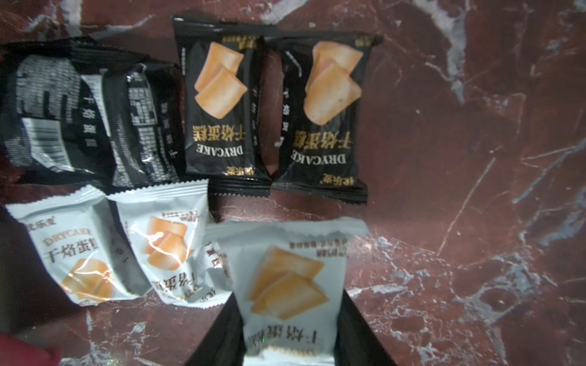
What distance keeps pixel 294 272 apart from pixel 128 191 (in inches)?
4.03

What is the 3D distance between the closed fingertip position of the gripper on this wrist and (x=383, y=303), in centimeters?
8.3

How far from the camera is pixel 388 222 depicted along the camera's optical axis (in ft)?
0.414

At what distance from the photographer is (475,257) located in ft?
0.415

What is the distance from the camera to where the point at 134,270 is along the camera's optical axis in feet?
0.453

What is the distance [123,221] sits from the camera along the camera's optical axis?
116mm

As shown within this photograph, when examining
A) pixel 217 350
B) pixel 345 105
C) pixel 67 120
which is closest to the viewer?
pixel 217 350

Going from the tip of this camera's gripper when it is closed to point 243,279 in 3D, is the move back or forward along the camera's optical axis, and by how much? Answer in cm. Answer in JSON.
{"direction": "back", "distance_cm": 2.3}

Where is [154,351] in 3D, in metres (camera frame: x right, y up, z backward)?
(-0.111, -0.133, -0.171)

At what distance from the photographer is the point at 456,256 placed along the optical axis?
0.127m

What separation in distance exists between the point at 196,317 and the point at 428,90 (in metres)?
0.209

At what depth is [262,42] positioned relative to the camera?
0.323 feet

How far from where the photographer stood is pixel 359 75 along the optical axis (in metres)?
0.084

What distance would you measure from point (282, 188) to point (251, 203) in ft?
0.108

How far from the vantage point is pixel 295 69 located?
3.86 inches

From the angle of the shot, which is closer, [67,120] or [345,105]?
[345,105]

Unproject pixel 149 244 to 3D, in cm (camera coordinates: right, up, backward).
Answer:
(-7.9, -3.4, -11.8)

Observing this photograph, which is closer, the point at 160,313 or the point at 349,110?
the point at 349,110

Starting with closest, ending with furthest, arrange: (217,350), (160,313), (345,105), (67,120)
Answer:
(217,350), (345,105), (67,120), (160,313)

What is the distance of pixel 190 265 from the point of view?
12.4 centimetres

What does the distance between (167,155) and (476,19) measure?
171 millimetres

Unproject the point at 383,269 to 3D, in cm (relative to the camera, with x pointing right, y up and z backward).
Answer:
(6.2, -5.4, -13.4)

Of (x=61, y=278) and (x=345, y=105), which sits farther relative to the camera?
(x=61, y=278)

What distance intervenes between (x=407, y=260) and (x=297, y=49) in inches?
5.13

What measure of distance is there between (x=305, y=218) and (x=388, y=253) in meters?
0.057

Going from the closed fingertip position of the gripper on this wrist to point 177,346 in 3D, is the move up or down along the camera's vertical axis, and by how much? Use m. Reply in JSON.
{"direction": "down", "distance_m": 0.076}

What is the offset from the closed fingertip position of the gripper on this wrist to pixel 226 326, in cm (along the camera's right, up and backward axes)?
(-2.2, 0.4, 2.5)
